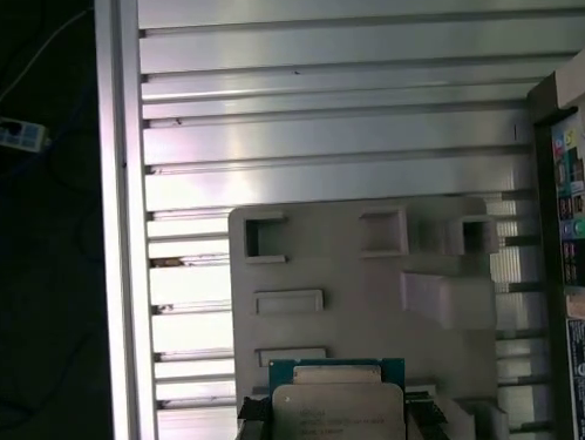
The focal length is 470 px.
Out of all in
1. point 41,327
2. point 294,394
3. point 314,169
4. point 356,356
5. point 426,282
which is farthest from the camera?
point 41,327

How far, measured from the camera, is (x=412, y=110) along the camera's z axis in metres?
0.404

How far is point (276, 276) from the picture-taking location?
0.385 m

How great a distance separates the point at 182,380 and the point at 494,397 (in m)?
0.262

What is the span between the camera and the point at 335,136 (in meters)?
0.400

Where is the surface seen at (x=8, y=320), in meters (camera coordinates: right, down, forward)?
(-0.740, 0.264, 1.219)

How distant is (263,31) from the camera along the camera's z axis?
410 mm

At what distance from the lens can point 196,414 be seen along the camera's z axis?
0.385m

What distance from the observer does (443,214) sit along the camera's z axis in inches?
15.23

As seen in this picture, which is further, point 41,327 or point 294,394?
point 41,327

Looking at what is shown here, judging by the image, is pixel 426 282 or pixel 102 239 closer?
pixel 426 282

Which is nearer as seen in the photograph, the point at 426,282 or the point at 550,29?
the point at 426,282

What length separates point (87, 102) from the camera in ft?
4.140

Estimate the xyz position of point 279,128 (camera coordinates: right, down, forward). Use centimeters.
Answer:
(-1.1, -7.8, 40.2)

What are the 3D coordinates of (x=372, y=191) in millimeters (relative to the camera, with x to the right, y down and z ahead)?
(68, -24, 395)

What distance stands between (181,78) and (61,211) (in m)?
0.976

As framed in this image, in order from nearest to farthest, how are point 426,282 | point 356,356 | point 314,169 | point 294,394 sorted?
point 294,394
point 426,282
point 356,356
point 314,169

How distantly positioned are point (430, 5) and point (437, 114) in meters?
0.097

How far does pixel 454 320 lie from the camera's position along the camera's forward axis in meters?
0.242

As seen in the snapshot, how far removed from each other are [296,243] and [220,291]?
0.247ft

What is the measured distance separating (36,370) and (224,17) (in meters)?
1.151

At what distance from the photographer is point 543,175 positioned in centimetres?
37.3

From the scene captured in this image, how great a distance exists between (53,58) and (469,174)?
49.22 inches
